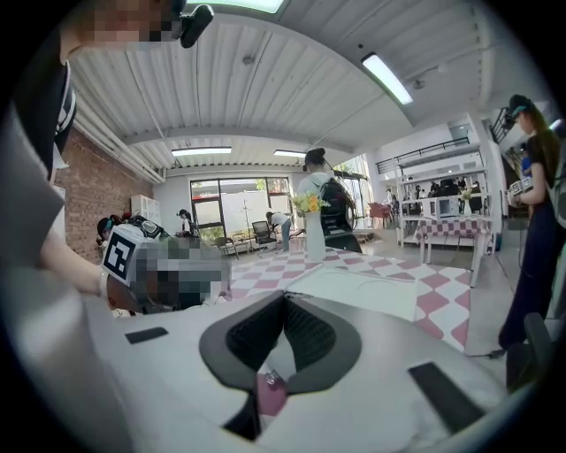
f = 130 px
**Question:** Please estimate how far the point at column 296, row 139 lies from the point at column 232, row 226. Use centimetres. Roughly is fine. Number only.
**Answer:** 329

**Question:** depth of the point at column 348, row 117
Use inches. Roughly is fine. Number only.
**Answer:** 83

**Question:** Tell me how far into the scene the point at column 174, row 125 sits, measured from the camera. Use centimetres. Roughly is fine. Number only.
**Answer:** 168

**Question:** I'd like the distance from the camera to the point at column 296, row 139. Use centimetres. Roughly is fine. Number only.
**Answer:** 284

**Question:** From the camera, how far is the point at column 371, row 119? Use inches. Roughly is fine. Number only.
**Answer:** 85

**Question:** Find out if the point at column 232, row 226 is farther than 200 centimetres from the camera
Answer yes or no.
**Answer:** yes

